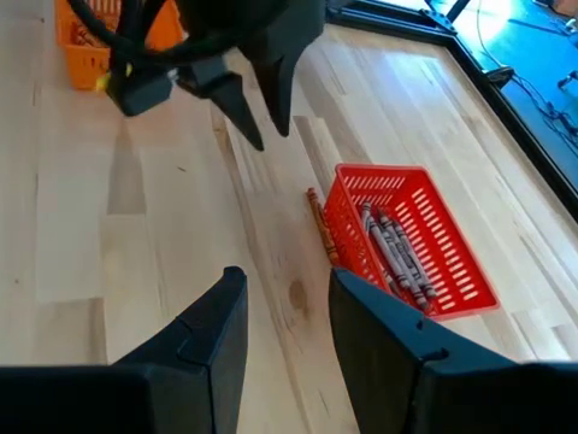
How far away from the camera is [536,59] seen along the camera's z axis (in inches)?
140.70

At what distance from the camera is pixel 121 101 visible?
21.3cm

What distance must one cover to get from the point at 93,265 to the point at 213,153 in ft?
0.532

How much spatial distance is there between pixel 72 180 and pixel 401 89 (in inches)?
19.11

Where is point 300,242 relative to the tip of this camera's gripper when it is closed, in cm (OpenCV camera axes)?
(0.8, 0.5, 25.8)

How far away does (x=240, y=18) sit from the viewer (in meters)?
0.206

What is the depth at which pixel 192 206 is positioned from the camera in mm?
341

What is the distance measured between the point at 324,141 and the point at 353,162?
1.64 inches

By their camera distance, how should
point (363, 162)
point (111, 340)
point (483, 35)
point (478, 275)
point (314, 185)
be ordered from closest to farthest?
point (111, 340)
point (478, 275)
point (314, 185)
point (363, 162)
point (483, 35)

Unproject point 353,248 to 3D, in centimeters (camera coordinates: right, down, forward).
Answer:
(5.6, 2.8, 34.9)

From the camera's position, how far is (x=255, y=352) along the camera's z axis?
11.55 inches

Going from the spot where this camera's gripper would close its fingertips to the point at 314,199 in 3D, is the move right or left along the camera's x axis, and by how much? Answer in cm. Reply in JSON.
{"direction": "right", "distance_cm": 2.4}

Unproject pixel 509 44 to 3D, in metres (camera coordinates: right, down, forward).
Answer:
(1.925, -1.513, 3.548)

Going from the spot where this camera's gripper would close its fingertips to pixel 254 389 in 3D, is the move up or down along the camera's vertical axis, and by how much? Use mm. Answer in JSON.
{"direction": "down", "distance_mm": 105}

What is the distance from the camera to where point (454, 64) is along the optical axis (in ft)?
2.405

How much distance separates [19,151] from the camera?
302 millimetres

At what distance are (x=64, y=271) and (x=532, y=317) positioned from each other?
463mm

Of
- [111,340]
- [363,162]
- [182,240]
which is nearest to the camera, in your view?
[111,340]

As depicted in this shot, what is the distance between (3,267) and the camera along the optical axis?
0.826 ft

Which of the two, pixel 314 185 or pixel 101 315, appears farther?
pixel 314 185

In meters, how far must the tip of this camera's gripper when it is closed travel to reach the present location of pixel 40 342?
0.216

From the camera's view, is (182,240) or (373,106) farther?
(373,106)

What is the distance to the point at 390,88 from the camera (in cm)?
59.5

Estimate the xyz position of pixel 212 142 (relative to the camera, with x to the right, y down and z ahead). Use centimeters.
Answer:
(-7.8, -7.5, 39.3)

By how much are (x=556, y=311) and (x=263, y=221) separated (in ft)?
1.168

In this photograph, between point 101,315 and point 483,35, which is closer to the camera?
point 101,315

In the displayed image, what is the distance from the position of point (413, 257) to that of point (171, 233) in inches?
9.40
